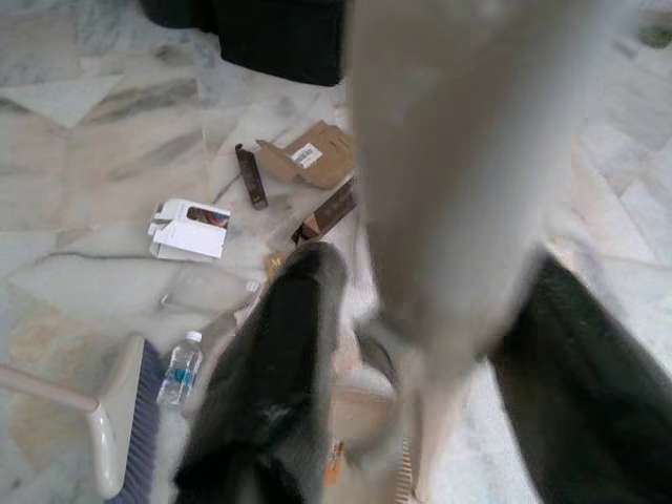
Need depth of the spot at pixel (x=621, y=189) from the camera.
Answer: 97.7 cm
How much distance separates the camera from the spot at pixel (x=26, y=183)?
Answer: 89.4 cm
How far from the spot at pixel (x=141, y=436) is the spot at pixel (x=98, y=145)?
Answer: 66.5 cm
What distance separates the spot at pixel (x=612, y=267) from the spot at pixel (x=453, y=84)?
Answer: 97.6 cm
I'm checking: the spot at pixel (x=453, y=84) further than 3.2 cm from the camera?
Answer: Yes
